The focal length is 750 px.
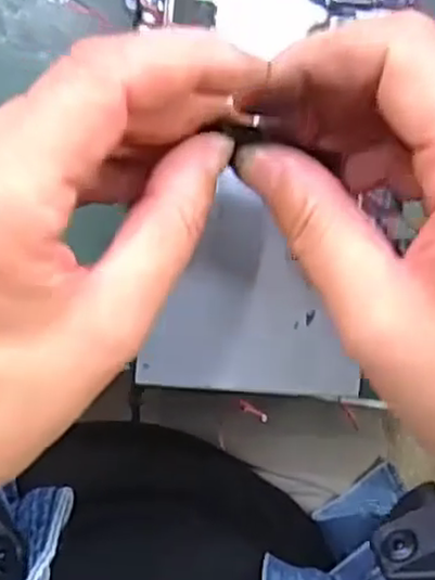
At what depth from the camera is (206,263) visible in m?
0.259

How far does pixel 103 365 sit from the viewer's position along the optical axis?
0.188 meters

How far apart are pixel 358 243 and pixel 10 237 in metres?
0.088

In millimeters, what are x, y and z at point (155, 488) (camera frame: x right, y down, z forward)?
(-34, 108, 404)

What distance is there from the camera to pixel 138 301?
0.189m

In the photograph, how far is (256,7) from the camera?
0.262 meters

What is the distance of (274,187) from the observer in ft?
0.678

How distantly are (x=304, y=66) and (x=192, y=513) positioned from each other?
0.892ft

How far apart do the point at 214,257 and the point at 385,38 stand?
105 mm

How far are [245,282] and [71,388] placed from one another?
0.096 m

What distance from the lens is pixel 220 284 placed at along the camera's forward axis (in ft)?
0.856

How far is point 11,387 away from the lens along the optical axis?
0.174 m

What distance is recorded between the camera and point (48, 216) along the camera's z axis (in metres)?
0.160

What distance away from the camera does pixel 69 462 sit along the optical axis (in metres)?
0.396

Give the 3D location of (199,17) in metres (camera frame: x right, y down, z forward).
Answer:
(-0.006, -0.090, 0.254)

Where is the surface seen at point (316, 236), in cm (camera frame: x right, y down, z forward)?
(2.6, -1.4, 19.9)
